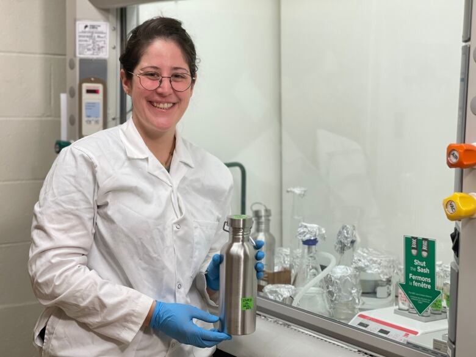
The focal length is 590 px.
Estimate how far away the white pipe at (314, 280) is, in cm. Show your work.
Edges: (326, 252), (296, 306)
Real size ≈ 18.4 cm
Size in the image = √((326 - 296)² + (306 - 252)²) = 62 px
Distance from the camera = focal length · real size / size in the image = 590 · 18.4 / 62 = 175.1 cm
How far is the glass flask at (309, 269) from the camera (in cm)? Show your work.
Edges: (305, 222), (311, 311)
Real size ≈ 27.6 cm
Size in the image = √((311 - 305)² + (311 - 222)²) = 89 px
Distance from the camera = focal length · real size / size in the image = 590 · 27.6 / 89 = 183.0 cm
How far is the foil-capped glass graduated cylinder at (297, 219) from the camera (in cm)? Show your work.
Edges: (296, 186), (296, 249)
Real size ≈ 22.6 cm
Size in the image = 249 - 186 = 63 px
Distance from the camera = focal length · real size / size in the image = 590 · 22.6 / 63 = 211.7 cm
